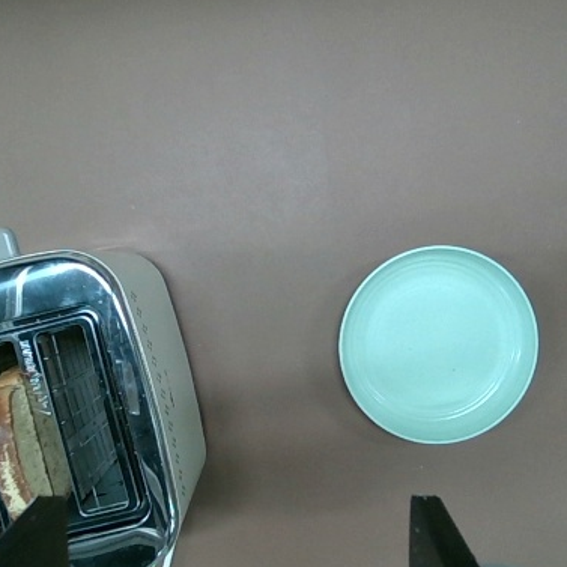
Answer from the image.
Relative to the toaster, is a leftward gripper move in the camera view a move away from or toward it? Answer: toward
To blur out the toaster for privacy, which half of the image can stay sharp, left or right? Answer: right
